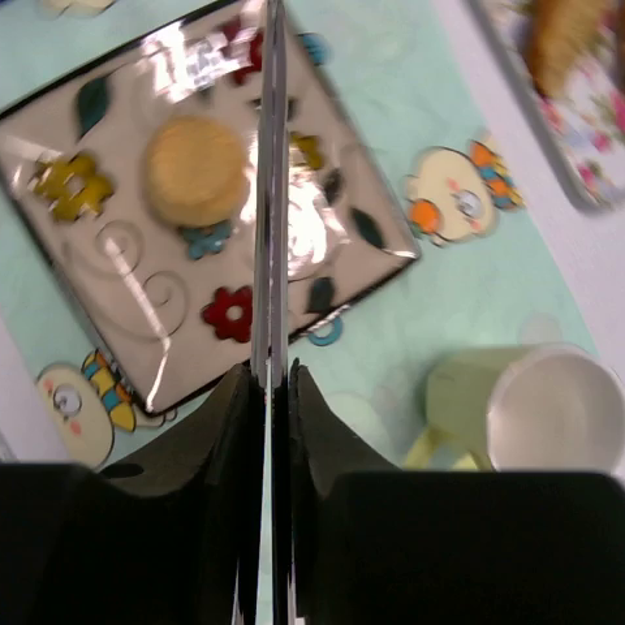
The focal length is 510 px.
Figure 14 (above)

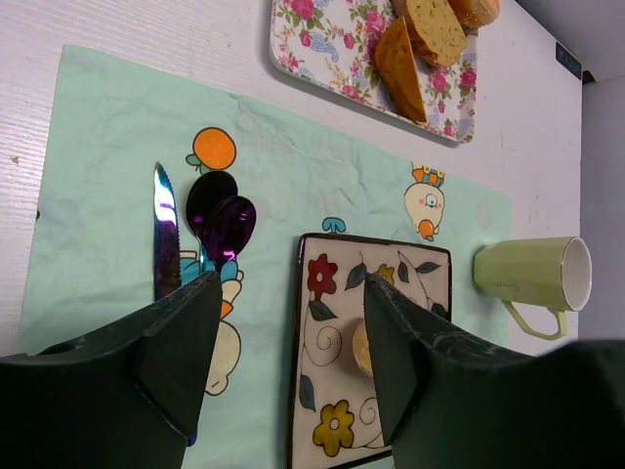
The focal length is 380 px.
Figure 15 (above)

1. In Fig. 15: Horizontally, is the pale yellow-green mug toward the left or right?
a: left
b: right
b
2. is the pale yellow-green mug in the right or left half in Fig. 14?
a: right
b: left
a
